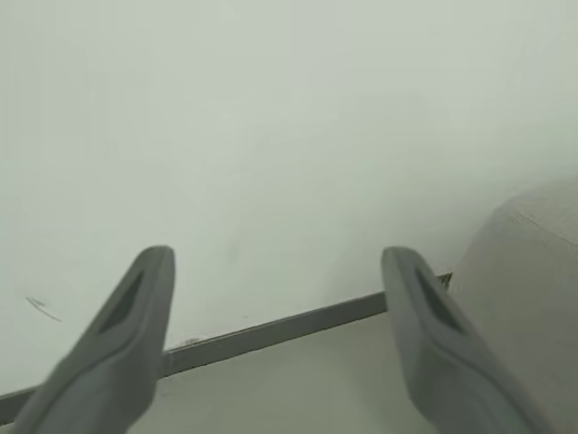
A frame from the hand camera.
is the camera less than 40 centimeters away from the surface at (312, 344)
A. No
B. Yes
A
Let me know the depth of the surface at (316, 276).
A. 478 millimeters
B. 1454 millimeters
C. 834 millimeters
C
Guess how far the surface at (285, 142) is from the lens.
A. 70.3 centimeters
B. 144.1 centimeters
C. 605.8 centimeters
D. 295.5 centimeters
A
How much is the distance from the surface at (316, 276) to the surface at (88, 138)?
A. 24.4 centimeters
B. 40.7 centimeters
B
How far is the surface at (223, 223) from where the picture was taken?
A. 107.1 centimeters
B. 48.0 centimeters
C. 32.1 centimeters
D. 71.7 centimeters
D
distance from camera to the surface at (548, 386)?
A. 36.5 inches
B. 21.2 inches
B
